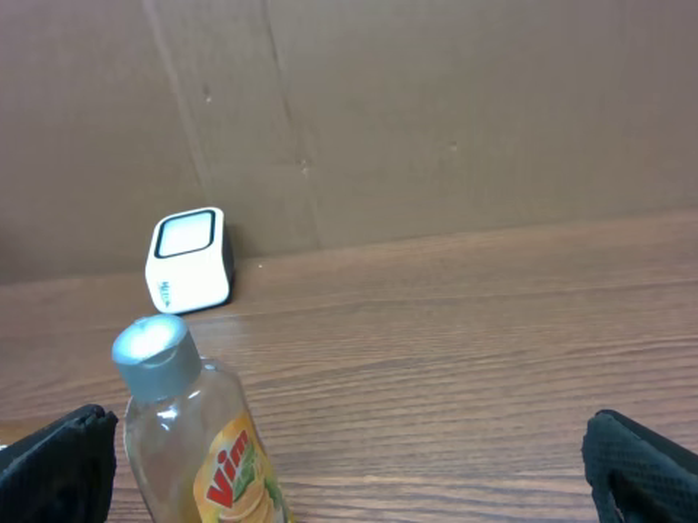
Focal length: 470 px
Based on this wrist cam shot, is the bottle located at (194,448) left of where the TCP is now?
yes
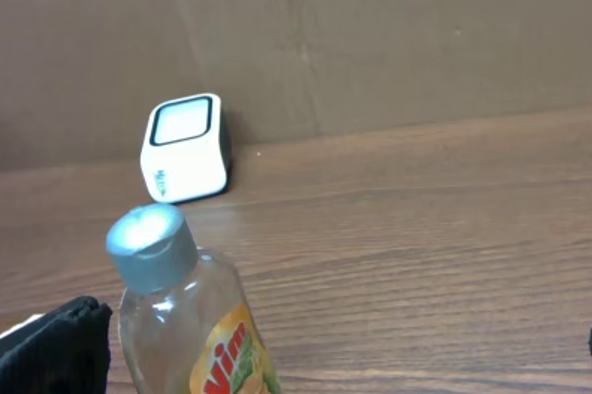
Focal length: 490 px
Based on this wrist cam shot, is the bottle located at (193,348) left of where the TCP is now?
yes
